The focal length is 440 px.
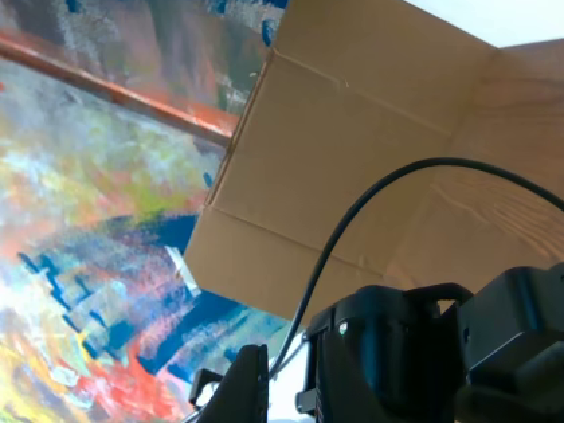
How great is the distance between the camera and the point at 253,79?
39.19 inches

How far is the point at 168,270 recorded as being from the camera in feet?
3.67

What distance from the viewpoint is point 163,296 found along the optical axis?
113.8cm

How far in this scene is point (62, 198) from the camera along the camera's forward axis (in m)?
1.05

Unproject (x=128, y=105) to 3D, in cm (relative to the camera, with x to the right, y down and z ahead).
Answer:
(-35.4, -24.4, 99.7)

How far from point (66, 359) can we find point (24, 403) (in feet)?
0.65

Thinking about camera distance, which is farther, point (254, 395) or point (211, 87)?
point (211, 87)

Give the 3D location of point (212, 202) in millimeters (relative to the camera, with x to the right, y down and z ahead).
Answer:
(-169, -23, 1064)

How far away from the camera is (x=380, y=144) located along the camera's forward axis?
1045 millimetres

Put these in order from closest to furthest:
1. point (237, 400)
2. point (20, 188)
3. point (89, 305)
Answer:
point (237, 400) → point (20, 188) → point (89, 305)

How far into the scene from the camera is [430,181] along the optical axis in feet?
3.54

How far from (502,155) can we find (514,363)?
2.362 ft

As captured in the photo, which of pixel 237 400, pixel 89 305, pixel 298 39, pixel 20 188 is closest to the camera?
pixel 237 400

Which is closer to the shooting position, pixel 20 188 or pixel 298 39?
pixel 298 39

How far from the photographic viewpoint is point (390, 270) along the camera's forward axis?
1111 mm

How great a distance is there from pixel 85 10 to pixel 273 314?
850mm

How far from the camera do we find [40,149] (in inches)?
39.81

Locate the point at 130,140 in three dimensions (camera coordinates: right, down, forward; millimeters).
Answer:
(-355, -167, 1019)

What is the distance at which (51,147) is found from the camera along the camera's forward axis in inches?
39.80

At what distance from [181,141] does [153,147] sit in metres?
0.07

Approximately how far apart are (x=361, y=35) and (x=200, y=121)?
0.41 meters

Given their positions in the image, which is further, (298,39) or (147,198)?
(147,198)

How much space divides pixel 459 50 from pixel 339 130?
323 millimetres
